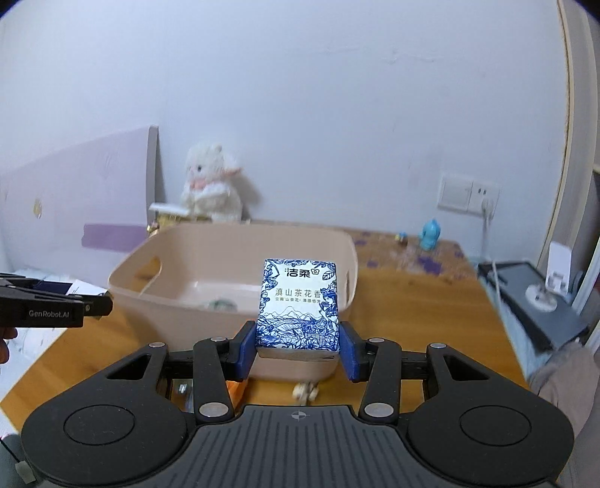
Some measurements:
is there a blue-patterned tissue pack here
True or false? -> True
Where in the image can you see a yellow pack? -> I don't see a yellow pack.
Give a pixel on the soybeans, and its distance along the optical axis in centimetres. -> I can't find the soybeans in this picture.
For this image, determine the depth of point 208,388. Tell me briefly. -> 6.6 cm or so.
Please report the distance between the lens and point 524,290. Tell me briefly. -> Roughly 52.2 cm.
